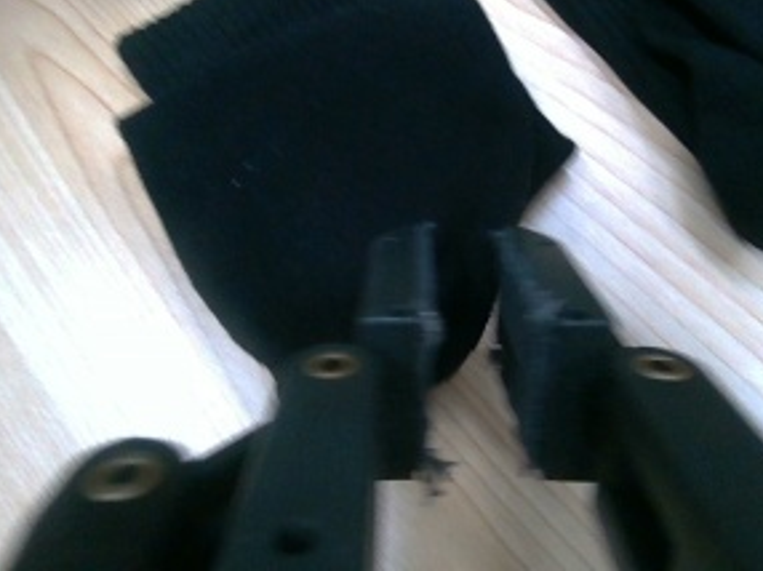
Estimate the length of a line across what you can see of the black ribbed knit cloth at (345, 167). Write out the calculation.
Physical size ~ 7.2 cm
Edge pixels: (188, 272), (506, 60)
Apparent size = sqrt((506 - 188)**2 + (272 - 60)**2) = 382 px
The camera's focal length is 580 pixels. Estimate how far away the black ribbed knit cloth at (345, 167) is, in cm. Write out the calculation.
Depth = focal length * physical size / apparent size = 580 * 7.2 / 382 = 10.9 cm
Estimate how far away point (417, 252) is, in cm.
8.9
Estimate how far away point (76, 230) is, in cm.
14.8
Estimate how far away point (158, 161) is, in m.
0.106
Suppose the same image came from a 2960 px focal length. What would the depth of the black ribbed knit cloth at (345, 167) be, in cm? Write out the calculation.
Depth = focal length * physical size / apparent size = 2960 * 7.2 / 382 = 55.8 cm
